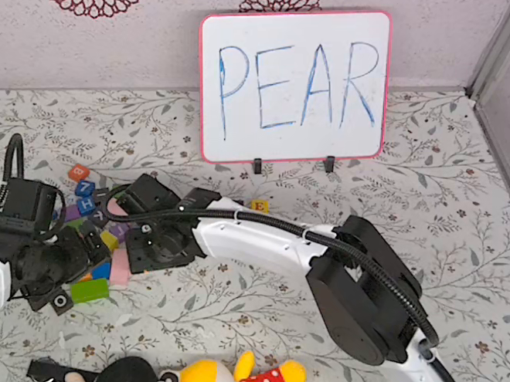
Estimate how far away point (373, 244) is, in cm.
59.0
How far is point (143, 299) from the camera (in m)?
0.938
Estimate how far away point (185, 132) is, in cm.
117.0
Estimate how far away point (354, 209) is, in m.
1.054
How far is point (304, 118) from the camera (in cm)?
107.6
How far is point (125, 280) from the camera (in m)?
0.948
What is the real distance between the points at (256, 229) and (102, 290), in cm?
39.3
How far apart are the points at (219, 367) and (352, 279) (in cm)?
31.2
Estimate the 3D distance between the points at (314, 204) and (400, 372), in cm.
48.4
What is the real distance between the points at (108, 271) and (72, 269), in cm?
17.5
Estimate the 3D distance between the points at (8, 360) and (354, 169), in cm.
70.6
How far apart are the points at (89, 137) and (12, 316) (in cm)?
38.5
